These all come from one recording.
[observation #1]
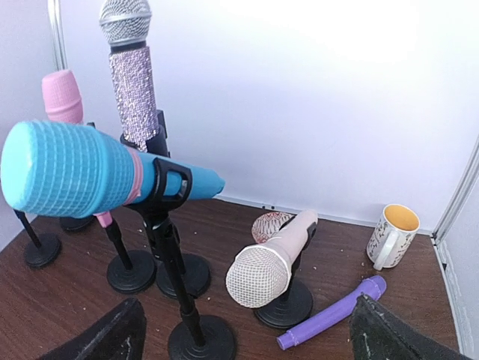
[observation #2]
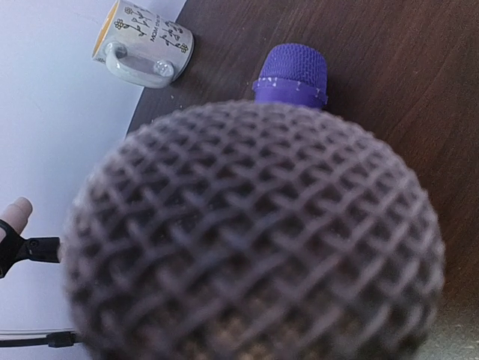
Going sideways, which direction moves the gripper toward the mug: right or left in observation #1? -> right
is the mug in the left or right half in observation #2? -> left
